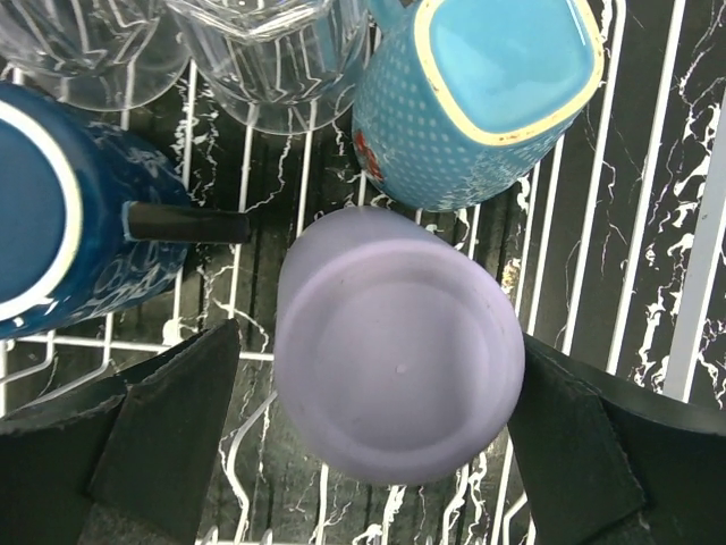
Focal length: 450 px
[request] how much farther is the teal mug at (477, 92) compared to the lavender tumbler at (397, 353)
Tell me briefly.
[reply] by 21 millimeters
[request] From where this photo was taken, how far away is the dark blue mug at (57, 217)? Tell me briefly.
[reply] Roughly 136 millimeters.
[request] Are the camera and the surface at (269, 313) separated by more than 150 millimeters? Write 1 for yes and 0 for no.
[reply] 1
